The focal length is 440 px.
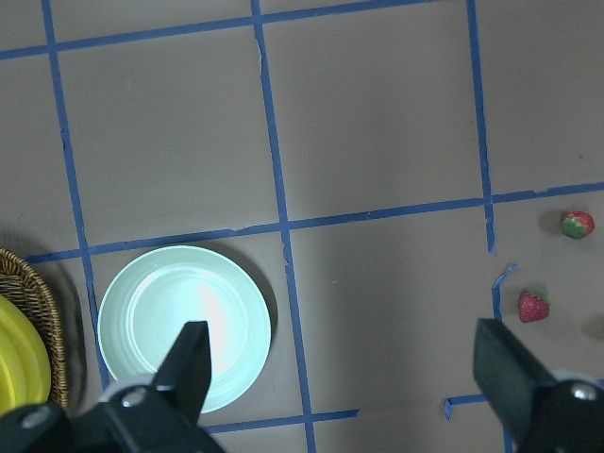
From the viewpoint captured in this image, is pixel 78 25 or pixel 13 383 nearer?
pixel 13 383

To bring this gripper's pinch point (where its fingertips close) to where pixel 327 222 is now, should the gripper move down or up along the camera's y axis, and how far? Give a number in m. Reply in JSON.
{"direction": "up", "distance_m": 0.042}

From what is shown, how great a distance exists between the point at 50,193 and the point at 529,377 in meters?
0.546

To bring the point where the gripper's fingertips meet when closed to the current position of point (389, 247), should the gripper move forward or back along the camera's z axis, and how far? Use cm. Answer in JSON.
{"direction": "forward", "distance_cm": 35.8}

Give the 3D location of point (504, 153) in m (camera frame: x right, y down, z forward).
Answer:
(0.224, -0.082, 0.508)

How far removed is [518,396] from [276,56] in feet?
1.513

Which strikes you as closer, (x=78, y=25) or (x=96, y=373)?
(x=78, y=25)

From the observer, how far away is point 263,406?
1.753 feet

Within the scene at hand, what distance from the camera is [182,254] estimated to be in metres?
0.504

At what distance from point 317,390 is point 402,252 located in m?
0.195

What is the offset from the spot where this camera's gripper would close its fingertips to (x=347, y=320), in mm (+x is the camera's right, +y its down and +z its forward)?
(34, 75, 366)

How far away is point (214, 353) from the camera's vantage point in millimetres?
522

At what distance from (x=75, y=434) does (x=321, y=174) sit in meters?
0.433

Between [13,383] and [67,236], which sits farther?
[67,236]

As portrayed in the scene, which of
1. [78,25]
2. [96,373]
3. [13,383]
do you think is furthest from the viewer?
[96,373]

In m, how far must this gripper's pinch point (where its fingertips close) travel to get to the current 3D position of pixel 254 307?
0.365

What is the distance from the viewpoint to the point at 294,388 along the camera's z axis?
1.746ft

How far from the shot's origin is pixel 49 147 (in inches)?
20.11

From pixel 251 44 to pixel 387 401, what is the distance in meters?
0.448

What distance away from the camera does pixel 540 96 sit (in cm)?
50.3

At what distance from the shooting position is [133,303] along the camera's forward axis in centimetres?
51.7

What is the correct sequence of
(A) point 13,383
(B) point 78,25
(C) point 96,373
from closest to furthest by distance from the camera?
1. (A) point 13,383
2. (B) point 78,25
3. (C) point 96,373

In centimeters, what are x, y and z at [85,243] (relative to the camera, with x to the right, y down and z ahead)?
(-26.4, 2.1, 51.9)

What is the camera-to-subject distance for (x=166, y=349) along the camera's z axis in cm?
52.2

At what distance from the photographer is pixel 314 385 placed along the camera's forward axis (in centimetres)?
53.2

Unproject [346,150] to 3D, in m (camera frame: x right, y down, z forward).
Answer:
(0.043, -0.086, 0.509)

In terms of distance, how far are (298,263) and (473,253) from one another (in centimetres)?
20.5
